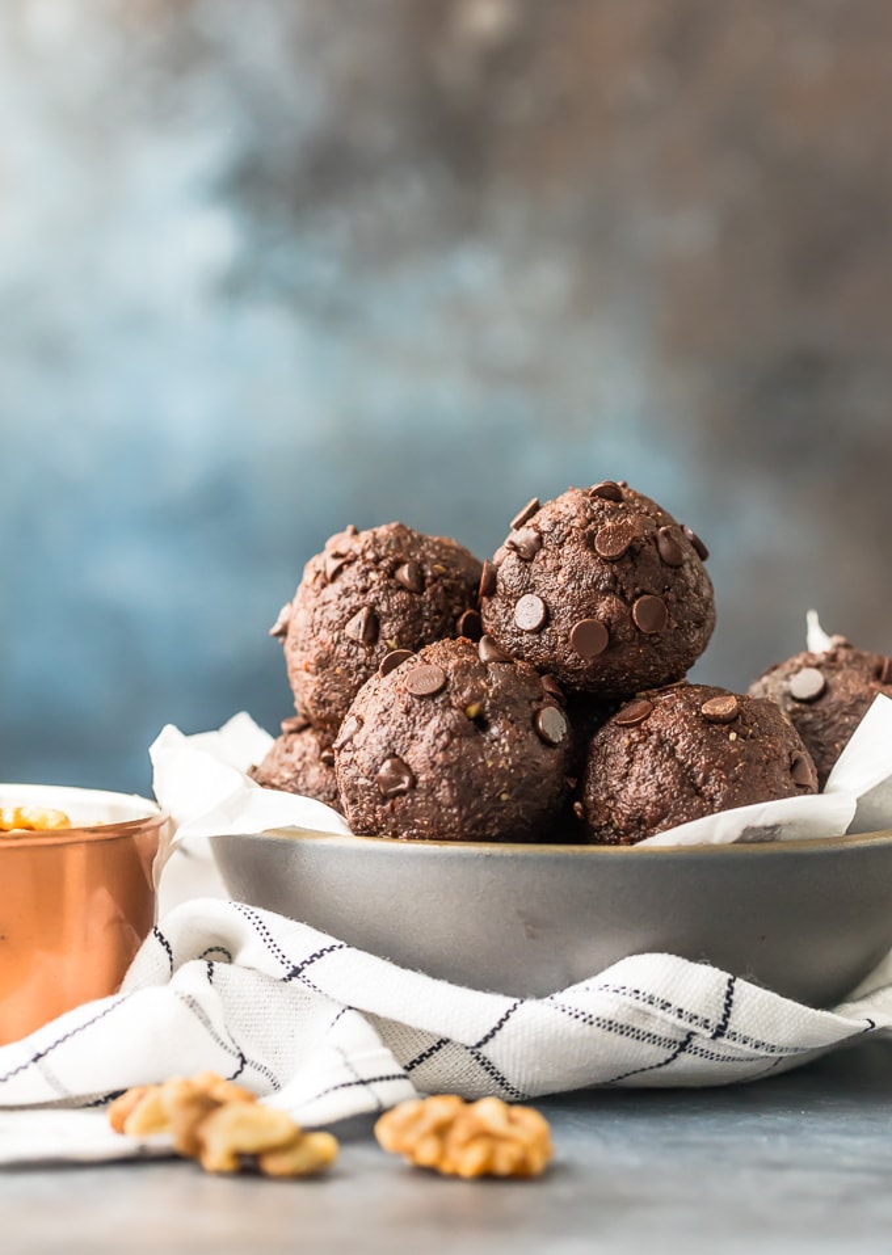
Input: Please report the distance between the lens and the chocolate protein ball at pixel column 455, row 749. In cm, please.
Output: 38.5 cm
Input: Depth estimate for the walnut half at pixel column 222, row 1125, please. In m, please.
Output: 0.326 m
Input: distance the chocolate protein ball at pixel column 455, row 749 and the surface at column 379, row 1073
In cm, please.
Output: 6.0 cm
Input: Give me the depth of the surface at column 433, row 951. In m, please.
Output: 0.380 m
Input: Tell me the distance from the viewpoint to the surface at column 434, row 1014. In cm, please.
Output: 36.9 cm
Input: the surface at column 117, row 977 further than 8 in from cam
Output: yep
